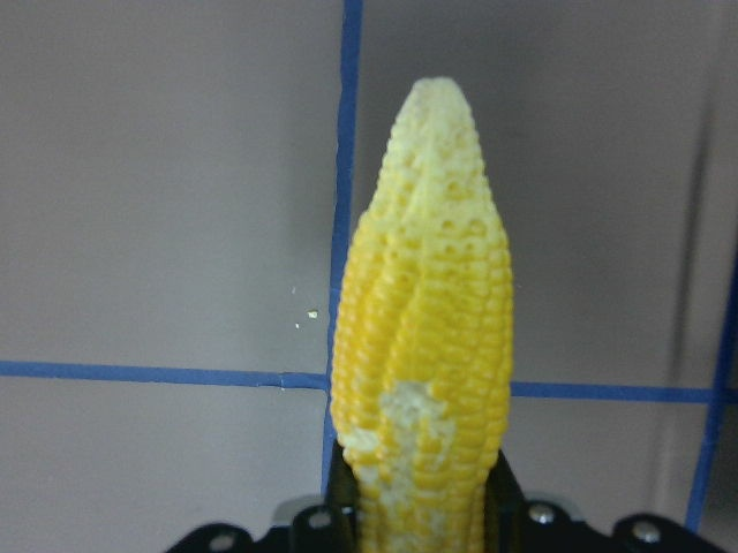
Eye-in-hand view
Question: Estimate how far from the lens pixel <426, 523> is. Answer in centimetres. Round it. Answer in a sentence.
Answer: Along the camera's viewing axis, pixel <426, 523> is 12 cm out.

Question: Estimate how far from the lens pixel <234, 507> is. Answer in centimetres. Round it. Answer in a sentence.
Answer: Along the camera's viewing axis, pixel <234, 507> is 36 cm out.

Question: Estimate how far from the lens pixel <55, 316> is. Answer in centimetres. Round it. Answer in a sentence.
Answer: Along the camera's viewing axis, pixel <55, 316> is 32 cm out.

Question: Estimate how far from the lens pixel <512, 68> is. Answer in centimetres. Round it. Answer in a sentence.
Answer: Along the camera's viewing axis, pixel <512, 68> is 29 cm out.

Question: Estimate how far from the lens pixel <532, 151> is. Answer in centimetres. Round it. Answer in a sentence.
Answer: Along the camera's viewing axis, pixel <532, 151> is 30 cm out.

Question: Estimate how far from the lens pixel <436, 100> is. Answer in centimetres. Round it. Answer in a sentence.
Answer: Along the camera's viewing axis, pixel <436, 100> is 12 cm out.

